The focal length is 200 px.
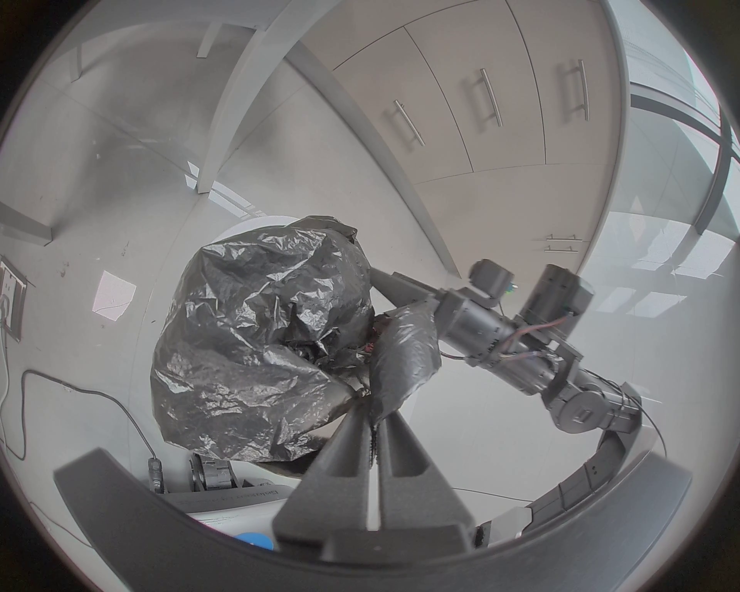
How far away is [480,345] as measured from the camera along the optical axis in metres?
0.17

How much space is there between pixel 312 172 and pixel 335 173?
0.09 metres

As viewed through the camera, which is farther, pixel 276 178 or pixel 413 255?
pixel 413 255

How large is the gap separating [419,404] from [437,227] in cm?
97.4

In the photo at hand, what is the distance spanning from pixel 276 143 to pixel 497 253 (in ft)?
3.20

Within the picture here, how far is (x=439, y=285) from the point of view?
1228mm

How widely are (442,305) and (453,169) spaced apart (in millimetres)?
605

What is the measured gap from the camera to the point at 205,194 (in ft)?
0.97

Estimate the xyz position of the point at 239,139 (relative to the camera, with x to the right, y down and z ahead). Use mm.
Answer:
(-288, -349, 323)

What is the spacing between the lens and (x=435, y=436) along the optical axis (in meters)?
0.93

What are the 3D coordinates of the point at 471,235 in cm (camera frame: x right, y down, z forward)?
(45.5, -27.2, 81.4)

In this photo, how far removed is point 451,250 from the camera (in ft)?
3.21

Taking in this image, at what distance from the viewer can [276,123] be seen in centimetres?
37.6

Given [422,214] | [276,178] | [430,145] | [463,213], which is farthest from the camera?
[422,214]

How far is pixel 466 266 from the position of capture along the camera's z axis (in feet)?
3.52

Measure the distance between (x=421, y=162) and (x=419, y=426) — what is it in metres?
1.26

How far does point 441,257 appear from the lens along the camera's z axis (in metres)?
1.18

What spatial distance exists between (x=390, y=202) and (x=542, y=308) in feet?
2.40

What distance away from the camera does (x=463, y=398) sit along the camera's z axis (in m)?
0.95

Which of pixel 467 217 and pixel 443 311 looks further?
pixel 467 217

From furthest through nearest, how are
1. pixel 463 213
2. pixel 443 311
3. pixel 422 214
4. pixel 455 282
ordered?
pixel 455 282 > pixel 422 214 > pixel 463 213 > pixel 443 311

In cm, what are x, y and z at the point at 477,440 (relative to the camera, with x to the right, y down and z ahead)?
(54.8, 73.1, 80.2)

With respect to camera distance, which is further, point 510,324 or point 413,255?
point 413,255
